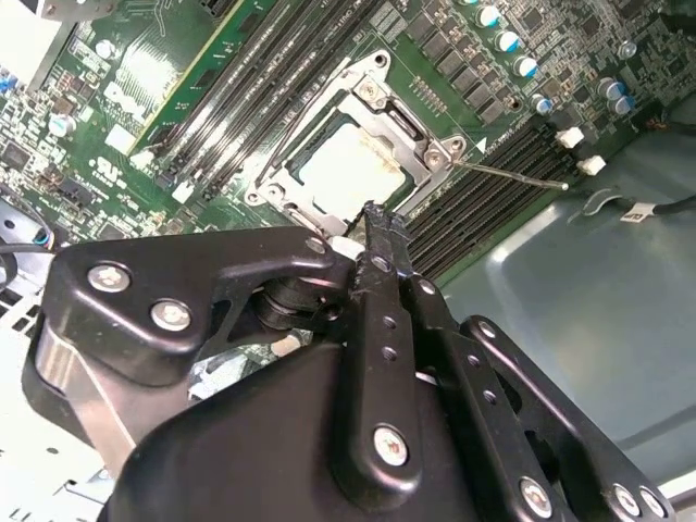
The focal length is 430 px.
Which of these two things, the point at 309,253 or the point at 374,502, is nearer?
the point at 374,502

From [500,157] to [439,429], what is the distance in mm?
174

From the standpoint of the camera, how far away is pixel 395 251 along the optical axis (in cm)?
13.9

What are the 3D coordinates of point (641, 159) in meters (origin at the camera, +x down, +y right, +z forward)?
(-0.048, 0.143, 0.207)

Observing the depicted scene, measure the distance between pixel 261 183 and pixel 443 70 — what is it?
0.103 meters

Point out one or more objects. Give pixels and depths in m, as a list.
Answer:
- thin metal lever (511, 175): 0.220 m

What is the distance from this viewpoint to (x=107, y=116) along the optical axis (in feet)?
0.684

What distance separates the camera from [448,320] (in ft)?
0.376

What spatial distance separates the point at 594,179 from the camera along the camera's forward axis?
8.77 inches

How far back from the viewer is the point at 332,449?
0.064 m

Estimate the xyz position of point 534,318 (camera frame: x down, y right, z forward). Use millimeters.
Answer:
(28, 88, 201)

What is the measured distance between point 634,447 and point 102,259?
161mm

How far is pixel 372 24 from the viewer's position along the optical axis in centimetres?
18.9

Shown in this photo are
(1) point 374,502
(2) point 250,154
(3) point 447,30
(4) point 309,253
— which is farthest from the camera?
(2) point 250,154

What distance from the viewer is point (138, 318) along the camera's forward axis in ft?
0.216

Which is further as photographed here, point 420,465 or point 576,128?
point 576,128

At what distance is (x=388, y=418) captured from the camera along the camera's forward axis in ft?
0.220

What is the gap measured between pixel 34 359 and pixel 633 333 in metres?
0.185
